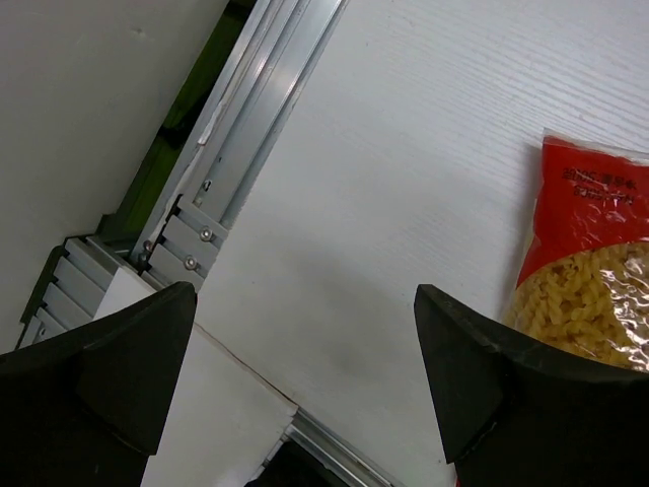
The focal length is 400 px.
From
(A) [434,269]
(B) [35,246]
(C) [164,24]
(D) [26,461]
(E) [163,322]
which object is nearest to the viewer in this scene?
(D) [26,461]

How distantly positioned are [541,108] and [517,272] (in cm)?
9.9

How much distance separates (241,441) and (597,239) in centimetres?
28.1

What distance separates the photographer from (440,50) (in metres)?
0.247

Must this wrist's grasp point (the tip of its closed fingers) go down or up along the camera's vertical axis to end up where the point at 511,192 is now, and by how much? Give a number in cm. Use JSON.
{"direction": "up", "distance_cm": 5.0}

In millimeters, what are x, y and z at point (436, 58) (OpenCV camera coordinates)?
(75, -119, 248)

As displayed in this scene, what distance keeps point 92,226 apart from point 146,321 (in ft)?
1.018

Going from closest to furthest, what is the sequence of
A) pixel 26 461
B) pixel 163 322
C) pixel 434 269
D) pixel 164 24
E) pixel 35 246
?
pixel 26 461 < pixel 163 322 < pixel 434 269 < pixel 164 24 < pixel 35 246

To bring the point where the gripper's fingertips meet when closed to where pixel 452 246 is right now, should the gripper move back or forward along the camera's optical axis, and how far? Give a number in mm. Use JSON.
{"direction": "forward", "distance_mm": 107}

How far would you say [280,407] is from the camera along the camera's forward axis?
30.2 centimetres

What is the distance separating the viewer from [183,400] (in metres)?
0.327

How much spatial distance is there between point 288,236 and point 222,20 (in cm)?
19.5

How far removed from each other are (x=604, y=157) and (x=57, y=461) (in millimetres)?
245

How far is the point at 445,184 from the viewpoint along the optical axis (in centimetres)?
25.4

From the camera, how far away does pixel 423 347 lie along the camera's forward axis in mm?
137

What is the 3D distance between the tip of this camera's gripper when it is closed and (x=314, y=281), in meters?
0.138

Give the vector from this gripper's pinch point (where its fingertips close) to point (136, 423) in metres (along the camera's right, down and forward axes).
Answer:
(-0.042, 0.030, -0.046)

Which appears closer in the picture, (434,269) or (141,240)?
(434,269)

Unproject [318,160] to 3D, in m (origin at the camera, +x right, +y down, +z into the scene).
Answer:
(0.001, -0.060, 0.278)

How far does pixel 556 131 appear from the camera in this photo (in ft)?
0.761

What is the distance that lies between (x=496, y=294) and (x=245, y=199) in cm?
18.7

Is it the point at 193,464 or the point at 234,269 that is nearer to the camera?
the point at 234,269

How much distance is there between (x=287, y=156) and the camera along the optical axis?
0.934 ft

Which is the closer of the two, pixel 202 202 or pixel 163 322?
pixel 163 322

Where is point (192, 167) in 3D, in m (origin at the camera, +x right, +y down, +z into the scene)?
(-0.104, -0.066, 0.333)

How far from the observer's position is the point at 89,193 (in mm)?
340

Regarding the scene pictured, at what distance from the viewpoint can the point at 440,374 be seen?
118 millimetres
